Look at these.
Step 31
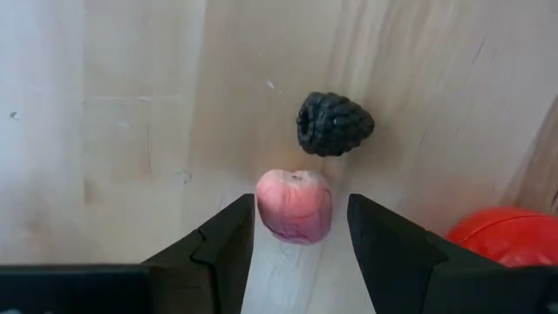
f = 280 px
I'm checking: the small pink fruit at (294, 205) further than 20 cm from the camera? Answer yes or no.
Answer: No
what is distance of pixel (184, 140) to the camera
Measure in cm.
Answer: Pixel (184, 140) sits about 11.9 cm away.
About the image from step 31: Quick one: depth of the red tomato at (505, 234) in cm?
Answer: That's 10.4 cm.
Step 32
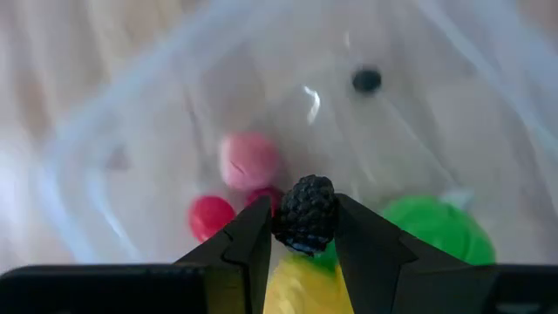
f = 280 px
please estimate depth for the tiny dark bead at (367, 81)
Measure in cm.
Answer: That's 16.2 cm.
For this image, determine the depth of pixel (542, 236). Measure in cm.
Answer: Estimated at 15.1 cm.
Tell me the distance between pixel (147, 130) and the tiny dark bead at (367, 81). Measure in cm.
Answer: 13.5 cm or so.
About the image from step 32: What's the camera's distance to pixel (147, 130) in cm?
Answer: I'd estimate 17.3 cm.
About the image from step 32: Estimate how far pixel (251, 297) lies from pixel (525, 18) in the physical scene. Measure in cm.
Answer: Around 20.5 cm.
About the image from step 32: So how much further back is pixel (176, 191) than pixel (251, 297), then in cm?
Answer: by 10.5 cm
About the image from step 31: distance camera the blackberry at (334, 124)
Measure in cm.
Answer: Around 9.8 cm.
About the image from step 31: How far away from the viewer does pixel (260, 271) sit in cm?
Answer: It's roughly 14.0 cm from the lens.
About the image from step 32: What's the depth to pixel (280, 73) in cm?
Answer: Approximately 16.8 cm.
